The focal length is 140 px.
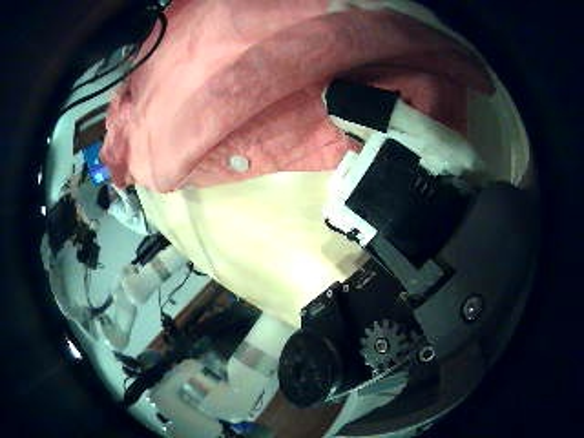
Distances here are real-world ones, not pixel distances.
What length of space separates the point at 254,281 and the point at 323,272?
4.71 inches

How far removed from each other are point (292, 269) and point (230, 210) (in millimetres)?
84

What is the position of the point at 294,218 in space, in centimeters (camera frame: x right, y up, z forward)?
(0.5, -0.2, 9.8)

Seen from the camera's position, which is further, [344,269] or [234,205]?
[234,205]

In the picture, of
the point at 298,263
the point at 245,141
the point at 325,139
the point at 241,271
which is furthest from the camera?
the point at 241,271

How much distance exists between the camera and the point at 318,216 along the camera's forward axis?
0.089m

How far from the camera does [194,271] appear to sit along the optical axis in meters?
0.538

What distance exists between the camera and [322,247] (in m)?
0.100

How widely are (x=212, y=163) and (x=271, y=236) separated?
8.4 cm

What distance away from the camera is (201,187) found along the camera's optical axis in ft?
0.438

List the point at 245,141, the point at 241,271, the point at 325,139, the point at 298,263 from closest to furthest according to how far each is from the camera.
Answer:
the point at 325,139 → the point at 245,141 → the point at 298,263 → the point at 241,271

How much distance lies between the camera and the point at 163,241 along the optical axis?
1.275 meters

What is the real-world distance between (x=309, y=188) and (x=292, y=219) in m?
0.028

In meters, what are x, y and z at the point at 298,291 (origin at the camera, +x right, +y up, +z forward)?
(0.013, -0.088, 0.147)

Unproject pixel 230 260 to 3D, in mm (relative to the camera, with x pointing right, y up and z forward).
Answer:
(-83, -66, 189)

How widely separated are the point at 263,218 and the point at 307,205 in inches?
1.64

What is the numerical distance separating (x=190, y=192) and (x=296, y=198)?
0.481 ft

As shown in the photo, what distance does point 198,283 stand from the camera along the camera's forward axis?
1494 millimetres

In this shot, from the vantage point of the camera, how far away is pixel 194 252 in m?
0.280

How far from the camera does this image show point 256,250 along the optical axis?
0.143 m

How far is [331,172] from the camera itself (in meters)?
0.072

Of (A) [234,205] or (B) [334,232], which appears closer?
(B) [334,232]

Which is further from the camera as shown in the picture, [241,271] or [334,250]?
[241,271]
